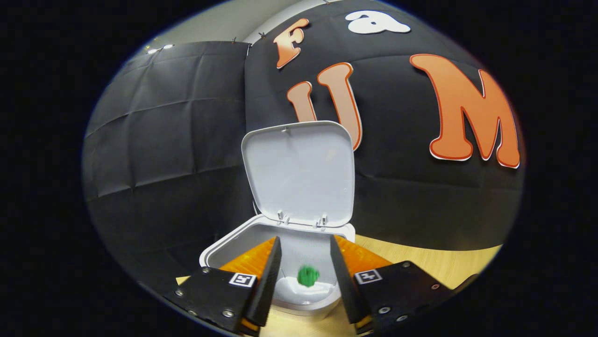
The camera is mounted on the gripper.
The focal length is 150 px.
Question: Given 0.66 m, is the surface at (375, 200) nearer the camera than that?
Answer: yes

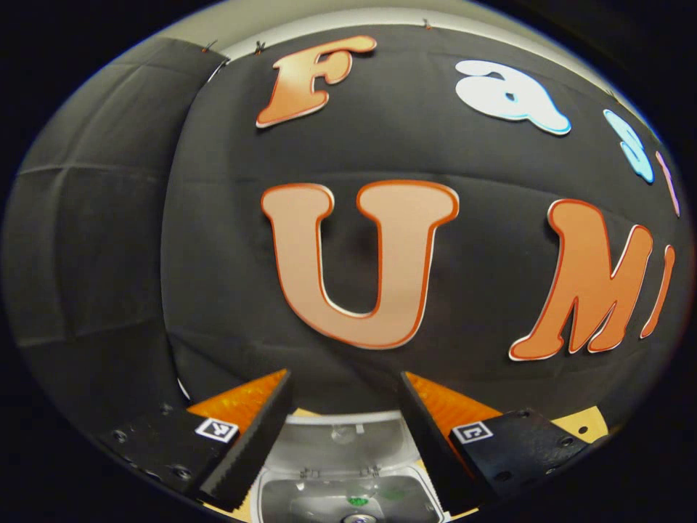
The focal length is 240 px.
Question: Given 1.1 m, is the surface at (317, 348) nearer the camera than that?
Answer: yes

